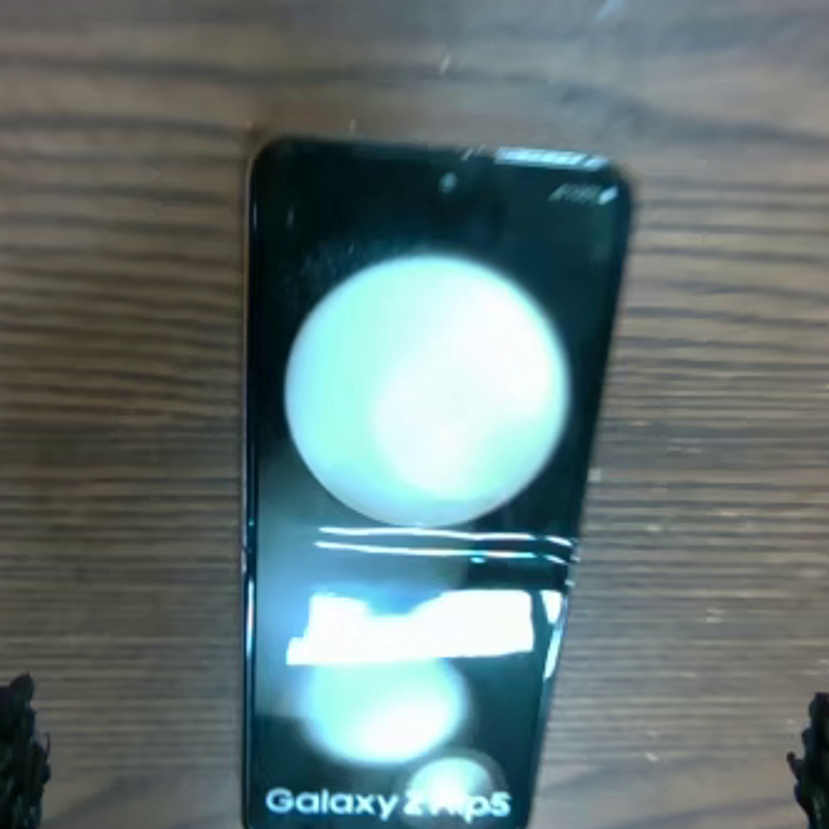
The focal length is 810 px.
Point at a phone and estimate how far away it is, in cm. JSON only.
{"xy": [429, 499], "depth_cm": 16.8}
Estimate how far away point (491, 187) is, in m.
0.147
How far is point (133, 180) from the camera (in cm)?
15.0
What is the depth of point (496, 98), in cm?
14.9
